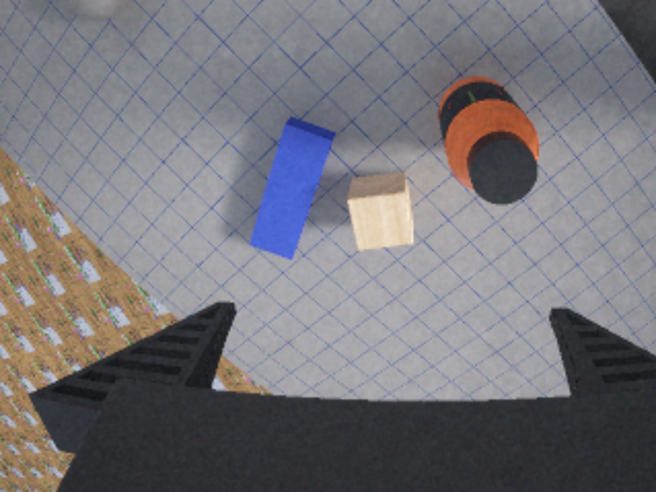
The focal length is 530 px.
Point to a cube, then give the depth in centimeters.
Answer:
(381, 211), 30.2 centimeters

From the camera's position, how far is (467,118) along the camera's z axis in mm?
234

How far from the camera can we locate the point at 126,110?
328 millimetres

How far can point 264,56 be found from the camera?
300 mm

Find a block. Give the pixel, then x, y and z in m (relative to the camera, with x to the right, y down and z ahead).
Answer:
[290,186], at (-0.022, -0.036, 0.321)

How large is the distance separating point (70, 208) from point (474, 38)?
1.007ft

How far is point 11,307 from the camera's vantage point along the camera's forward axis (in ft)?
4.942

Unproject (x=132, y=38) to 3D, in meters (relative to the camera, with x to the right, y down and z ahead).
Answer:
(-0.126, -0.126, 0.304)

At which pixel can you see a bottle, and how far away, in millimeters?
(488, 141), 215 millimeters

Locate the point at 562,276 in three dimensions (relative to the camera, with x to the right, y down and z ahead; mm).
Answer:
(162, 24, 347)

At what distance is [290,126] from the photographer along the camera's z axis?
0.993 feet

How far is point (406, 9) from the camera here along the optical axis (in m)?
0.276

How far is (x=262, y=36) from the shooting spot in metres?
0.294

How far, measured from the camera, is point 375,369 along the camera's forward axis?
1.334 ft
